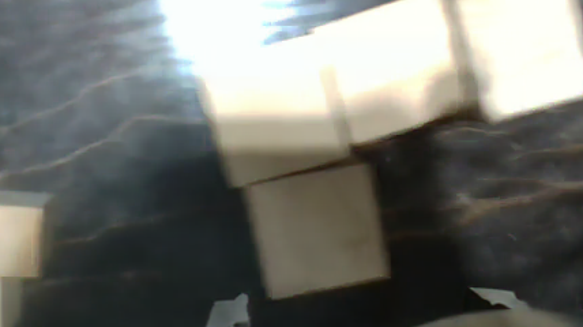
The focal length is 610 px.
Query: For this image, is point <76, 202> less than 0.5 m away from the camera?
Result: Yes.
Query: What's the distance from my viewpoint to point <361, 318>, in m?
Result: 0.309 m.
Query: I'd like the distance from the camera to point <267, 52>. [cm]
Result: 23.5 cm.
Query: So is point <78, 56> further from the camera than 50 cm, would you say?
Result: No.
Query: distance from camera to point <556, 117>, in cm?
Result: 30.8 cm.
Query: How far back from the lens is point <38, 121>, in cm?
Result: 27.2 cm.
